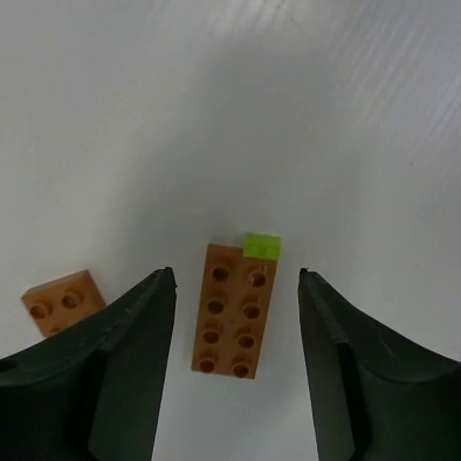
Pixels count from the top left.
To widen the gap between the orange-tan lego at pixel (66,301) and the yellow-green lego at pixel (260,246), which way in the picture should the orange-tan lego at pixel (66,301) be slid, right or left?
left
Which side of the yellow-green lego at pixel (260,246), left or right, should a spoon go if it must sit between the yellow-green lego at pixel (260,246) and the orange-tan lego at pixel (66,301) in the picture?
left
